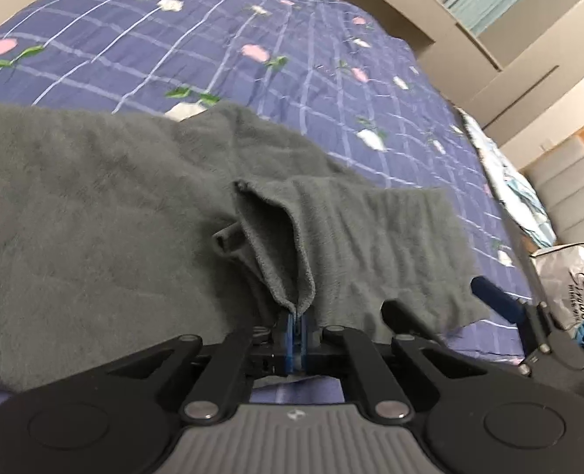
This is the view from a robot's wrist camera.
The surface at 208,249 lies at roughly 0.20 m from the camera.
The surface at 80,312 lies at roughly 0.14 m from the camera.
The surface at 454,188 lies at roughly 0.54 m from the camera.
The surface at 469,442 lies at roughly 0.04 m from the camera.
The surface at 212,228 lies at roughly 0.20 m from the camera.
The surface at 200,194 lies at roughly 0.21 m from the camera.
